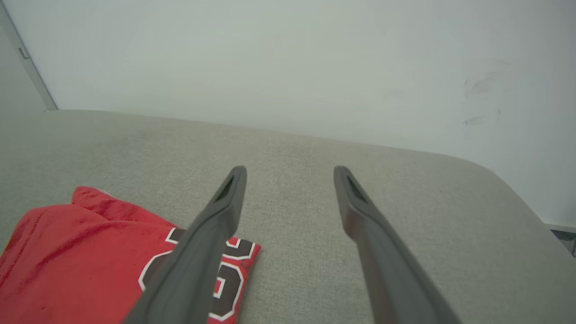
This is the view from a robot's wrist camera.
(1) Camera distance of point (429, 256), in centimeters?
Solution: 24.0
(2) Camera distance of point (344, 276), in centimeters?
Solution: 21.7
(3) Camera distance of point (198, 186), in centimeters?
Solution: 30.7
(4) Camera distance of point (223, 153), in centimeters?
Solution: 38.1
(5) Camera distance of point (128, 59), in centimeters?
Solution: 64.2
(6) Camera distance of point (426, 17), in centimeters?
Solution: 45.8
